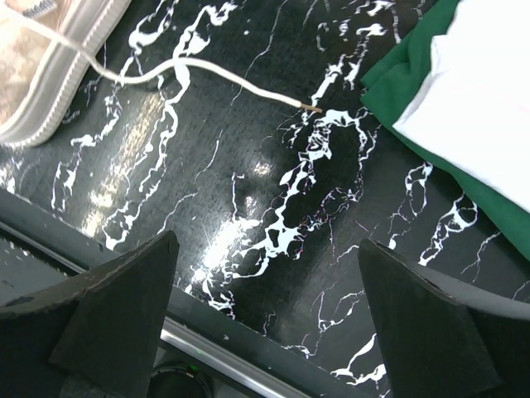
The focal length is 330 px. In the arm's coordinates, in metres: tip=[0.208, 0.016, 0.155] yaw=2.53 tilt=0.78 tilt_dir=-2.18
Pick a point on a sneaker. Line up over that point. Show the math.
Sneaker: at (41, 72)
Spot straight below the gripper: (268, 209)
Gap right in the image ≈ -0.171 m
Gap up in the image ≈ 0.112 m
Image right, in the arm's axes = (cos(yaw), sin(yaw)) = (cos(2.53), sin(2.53)) = (-0.819, 0.574)
Image up, in the arm's axes = (-sin(yaw), cos(yaw)) = (-0.574, -0.819)
Move = gap right × image right + gap up × image up = -0.171 × (-0.819, 0.574) + 0.112 × (-0.574, -0.819) = (0.076, -0.190) m
Goal = tip + move = (0.208, 0.016) + (0.076, -0.190) = (0.284, -0.174) m
Length of the move = √(0.076² + (-0.190)²) = 0.205 m
Lined up before moving (within 0.02 m)? 0.205 ≥ 0.02, so no
